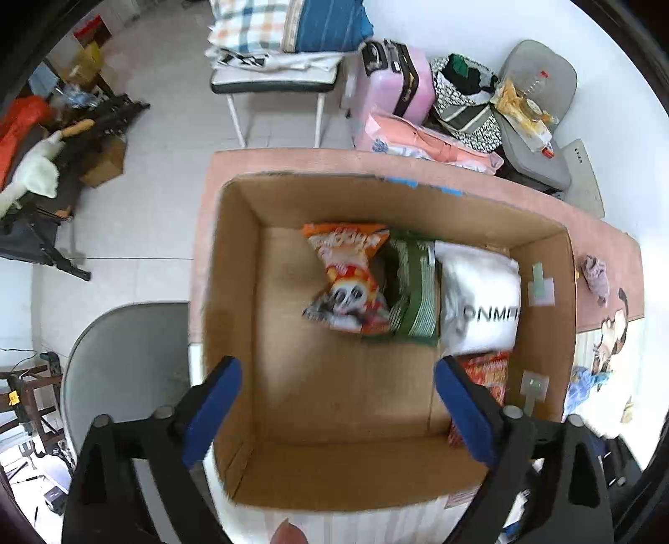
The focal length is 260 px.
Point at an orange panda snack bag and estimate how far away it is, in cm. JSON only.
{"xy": [351, 304], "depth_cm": 22.9}
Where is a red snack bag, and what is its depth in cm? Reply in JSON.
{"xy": [488, 370], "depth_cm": 24.0}
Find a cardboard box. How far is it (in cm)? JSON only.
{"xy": [335, 422], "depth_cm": 25.6}
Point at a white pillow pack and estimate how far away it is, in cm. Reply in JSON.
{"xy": [479, 280], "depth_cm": 22.3}
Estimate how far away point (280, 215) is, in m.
0.235
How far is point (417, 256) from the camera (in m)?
0.231
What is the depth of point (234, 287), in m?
0.201
